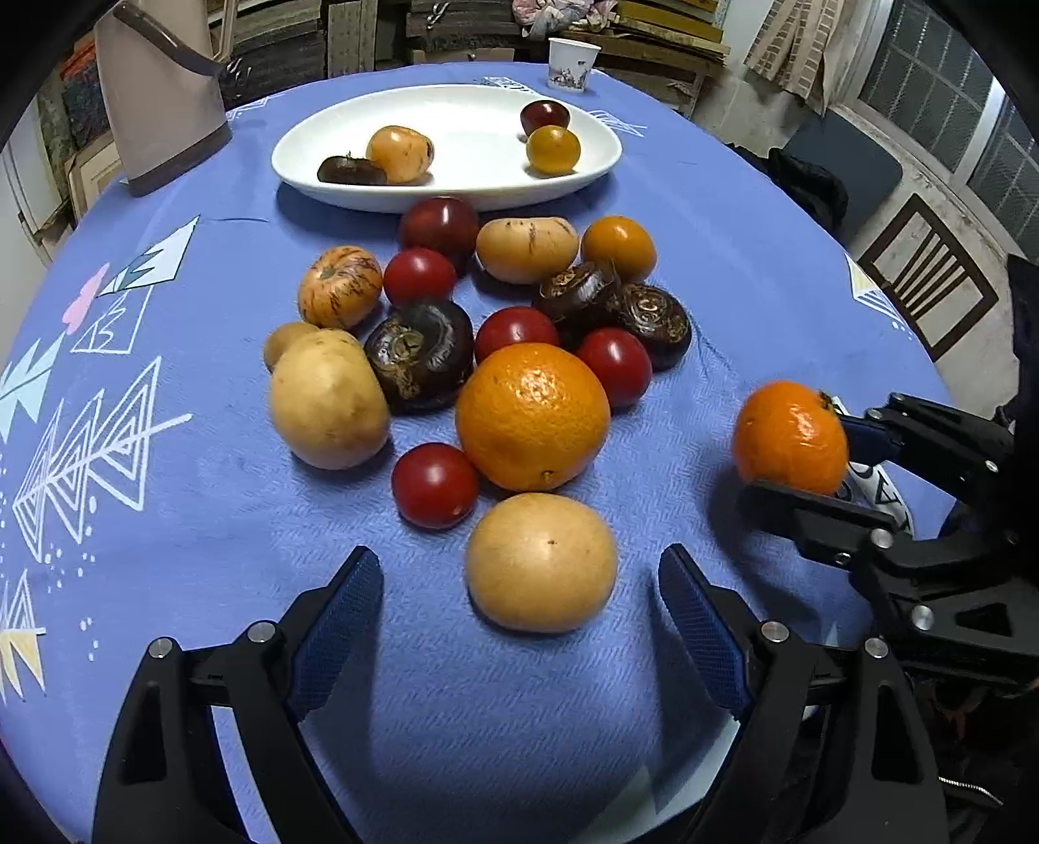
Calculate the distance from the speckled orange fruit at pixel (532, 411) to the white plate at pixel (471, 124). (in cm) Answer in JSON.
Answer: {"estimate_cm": 33.1}
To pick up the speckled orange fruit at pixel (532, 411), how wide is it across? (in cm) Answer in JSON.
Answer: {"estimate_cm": 4.5}
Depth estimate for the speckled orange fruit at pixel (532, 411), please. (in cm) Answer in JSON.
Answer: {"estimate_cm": 10.7}
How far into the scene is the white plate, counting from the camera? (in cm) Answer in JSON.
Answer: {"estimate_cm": 27.6}
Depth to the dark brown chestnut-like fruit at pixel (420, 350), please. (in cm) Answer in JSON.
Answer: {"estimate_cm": 13.8}
